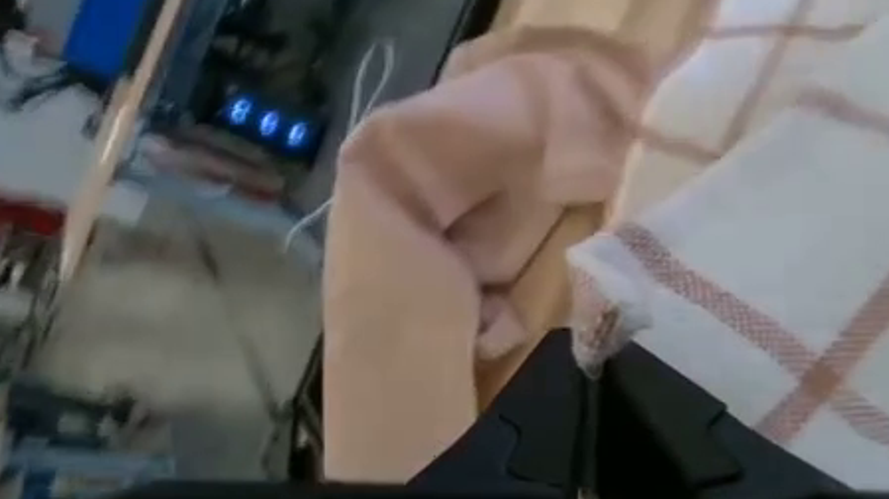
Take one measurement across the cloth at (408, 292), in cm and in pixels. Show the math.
Real size ≈ 27.6 cm
Edge pixels: (325, 439), (556, 31)
Size in the image = sqrt((556 - 325)^2 + (439 - 31)^2) = 469 px
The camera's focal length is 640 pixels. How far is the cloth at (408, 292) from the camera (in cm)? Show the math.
Distance from the camera = focal length * real size / size in the image = 640 * 27.6 / 469 = 37.7 cm
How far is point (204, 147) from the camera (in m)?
2.772
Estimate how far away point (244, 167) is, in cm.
289.3
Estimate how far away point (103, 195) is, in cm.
207.7
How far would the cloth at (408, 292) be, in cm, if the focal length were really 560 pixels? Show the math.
Distance from the camera = focal length * real size / size in the image = 560 * 27.6 / 469 = 33.0 cm
